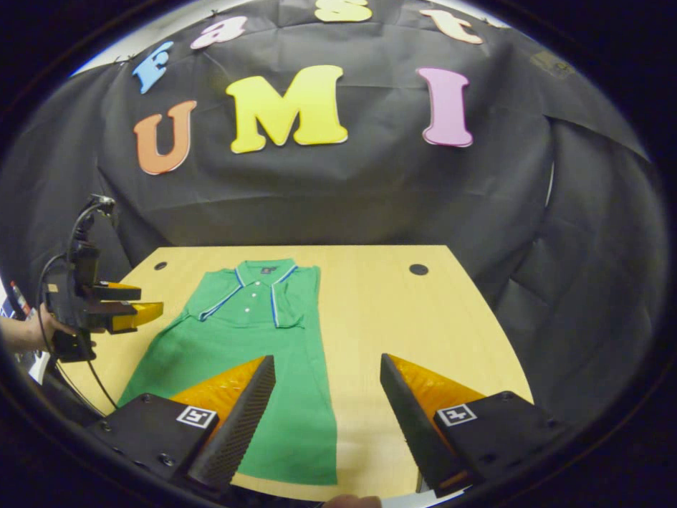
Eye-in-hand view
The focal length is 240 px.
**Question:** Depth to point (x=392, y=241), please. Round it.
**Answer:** approximately 0.74 metres

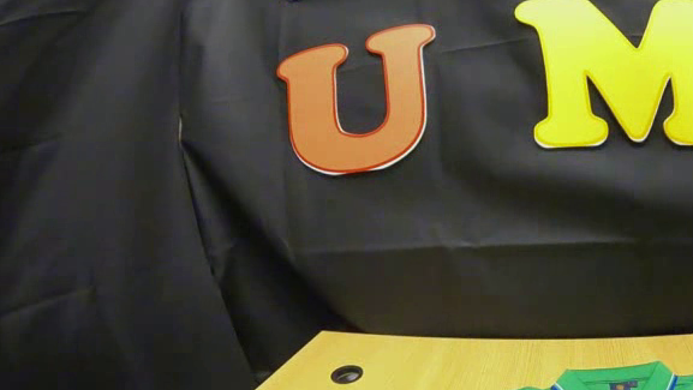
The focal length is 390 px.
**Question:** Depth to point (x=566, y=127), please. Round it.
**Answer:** approximately 0.48 metres

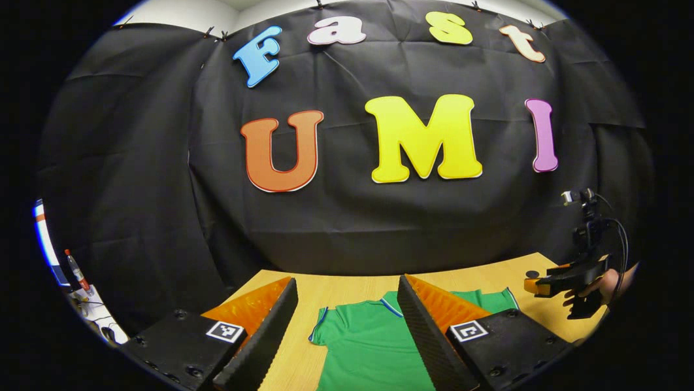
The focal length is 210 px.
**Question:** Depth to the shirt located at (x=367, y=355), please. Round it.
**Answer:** approximately 0.29 metres

